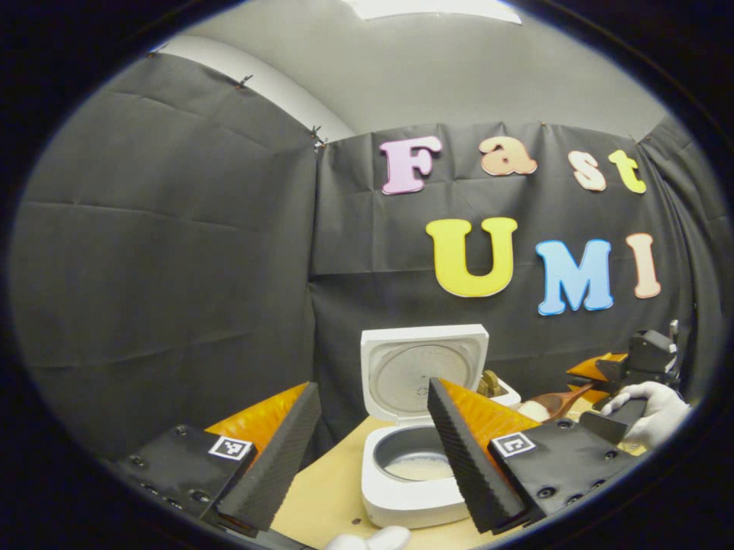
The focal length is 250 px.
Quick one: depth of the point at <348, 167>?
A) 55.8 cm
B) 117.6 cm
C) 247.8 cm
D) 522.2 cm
B
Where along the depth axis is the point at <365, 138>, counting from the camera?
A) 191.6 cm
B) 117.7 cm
B
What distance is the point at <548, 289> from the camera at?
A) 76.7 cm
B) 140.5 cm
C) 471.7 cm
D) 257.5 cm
A
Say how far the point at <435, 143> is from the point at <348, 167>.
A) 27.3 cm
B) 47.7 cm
B
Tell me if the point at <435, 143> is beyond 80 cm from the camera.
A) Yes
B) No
A
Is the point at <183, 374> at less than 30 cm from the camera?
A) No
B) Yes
A
